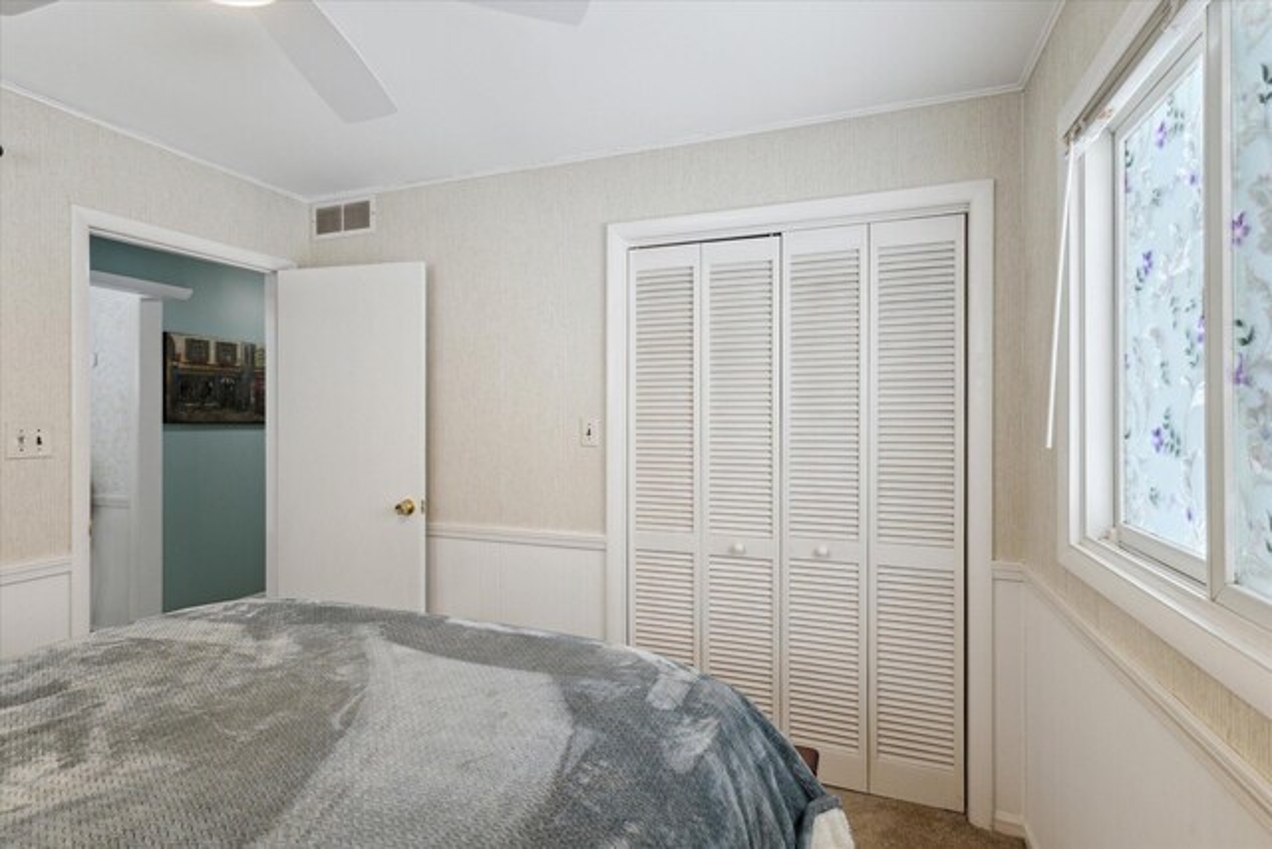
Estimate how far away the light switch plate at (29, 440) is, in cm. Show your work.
Opposite edges: (5, 442), (53, 442)
True size: about 15.5 cm
Size in the image = 53 - 5 = 48 px
Focal length: about 680 px
Distance = focal length * true size / size in the image = 680 * 15.5 / 48 = 219.6 cm
